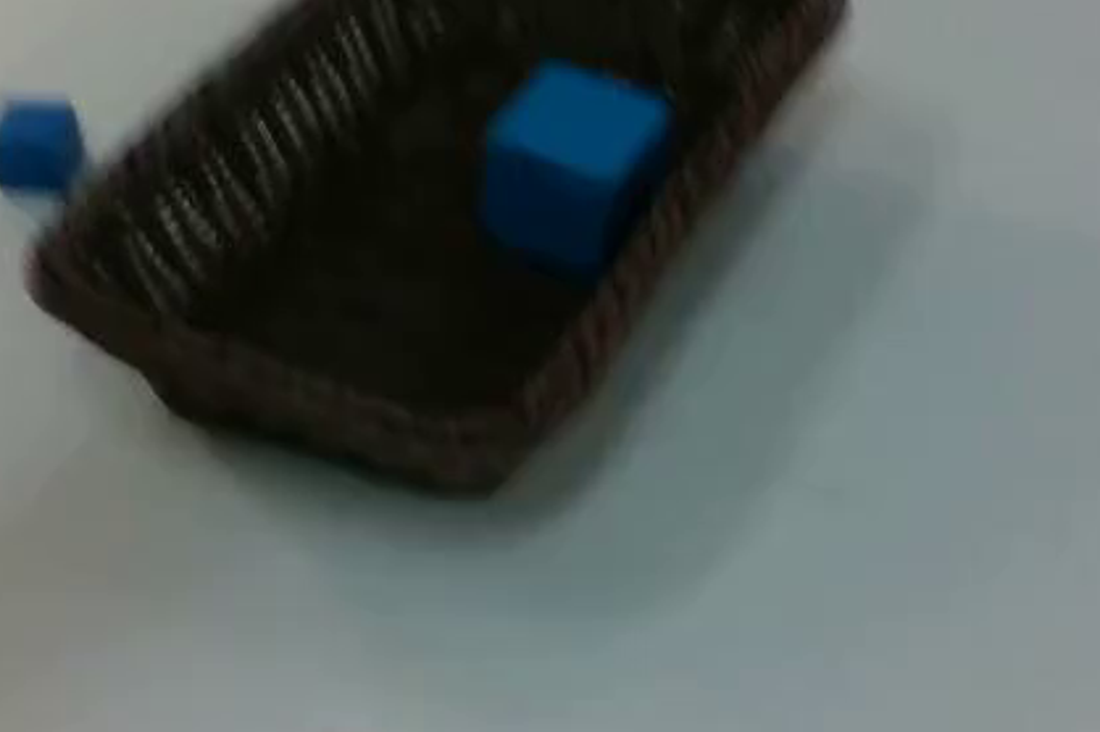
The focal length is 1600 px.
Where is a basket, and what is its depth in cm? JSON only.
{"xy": [432, 193], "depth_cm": 61.4}
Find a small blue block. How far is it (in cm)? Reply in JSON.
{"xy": [32, 143], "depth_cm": 62.8}
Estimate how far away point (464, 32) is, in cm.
67.1
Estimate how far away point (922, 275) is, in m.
0.578
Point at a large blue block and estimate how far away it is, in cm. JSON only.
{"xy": [575, 167], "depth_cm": 53.5}
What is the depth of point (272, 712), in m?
0.463
